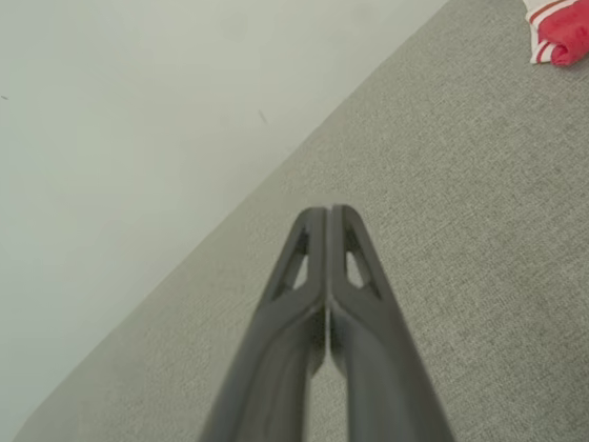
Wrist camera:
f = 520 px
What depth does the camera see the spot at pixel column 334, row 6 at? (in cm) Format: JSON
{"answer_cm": 57.9}
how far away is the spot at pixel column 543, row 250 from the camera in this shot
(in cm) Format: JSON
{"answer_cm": 20.8}
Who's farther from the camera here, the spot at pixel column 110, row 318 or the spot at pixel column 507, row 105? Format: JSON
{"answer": "spot at pixel column 110, row 318"}
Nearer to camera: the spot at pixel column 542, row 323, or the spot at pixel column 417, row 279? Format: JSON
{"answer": "spot at pixel column 542, row 323"}
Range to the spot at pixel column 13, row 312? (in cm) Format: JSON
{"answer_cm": 80.3}
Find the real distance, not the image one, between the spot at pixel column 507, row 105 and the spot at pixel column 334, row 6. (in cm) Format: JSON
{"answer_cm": 35.4}
